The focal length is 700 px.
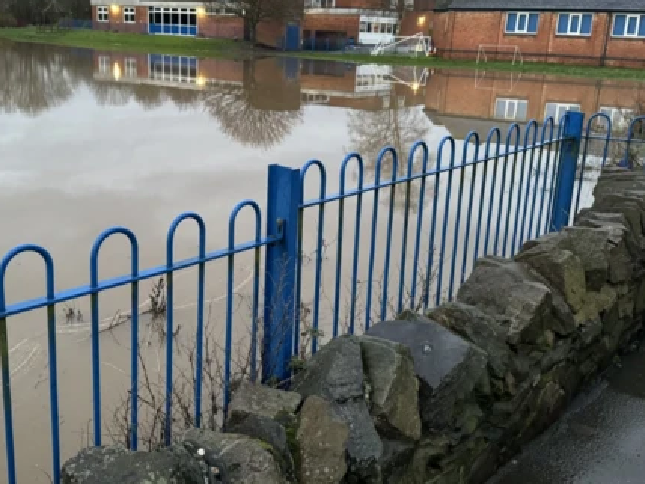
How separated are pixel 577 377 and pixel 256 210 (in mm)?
2294

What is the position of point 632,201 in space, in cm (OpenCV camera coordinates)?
(197, -26, 455)

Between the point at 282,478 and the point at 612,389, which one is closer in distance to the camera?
the point at 282,478

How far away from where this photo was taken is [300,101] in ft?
64.6

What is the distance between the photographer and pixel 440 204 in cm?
841

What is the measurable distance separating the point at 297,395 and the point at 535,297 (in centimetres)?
145

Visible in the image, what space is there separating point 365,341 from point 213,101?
17.2 m

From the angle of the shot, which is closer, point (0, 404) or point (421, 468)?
point (421, 468)

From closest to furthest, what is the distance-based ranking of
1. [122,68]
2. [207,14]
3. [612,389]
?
[612,389], [122,68], [207,14]

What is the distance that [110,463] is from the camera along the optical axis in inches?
78.3

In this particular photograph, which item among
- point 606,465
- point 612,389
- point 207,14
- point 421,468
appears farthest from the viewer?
point 207,14

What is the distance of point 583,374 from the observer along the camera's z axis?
161 inches

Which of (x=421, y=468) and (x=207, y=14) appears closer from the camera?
(x=421, y=468)

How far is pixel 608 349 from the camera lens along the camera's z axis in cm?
433

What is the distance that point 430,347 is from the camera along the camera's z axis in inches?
117

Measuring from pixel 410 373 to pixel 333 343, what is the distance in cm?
32

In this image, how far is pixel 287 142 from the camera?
42.5 feet

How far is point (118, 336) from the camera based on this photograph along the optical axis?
494 cm

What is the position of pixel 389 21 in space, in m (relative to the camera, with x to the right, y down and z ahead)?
(5.32, -17.54, 55.92)

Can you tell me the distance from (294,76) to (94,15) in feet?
156

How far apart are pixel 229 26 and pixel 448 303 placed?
192ft

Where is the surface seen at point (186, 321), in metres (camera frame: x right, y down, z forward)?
(-1.02, 0.59, 5.20)

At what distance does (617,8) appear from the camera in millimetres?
38714
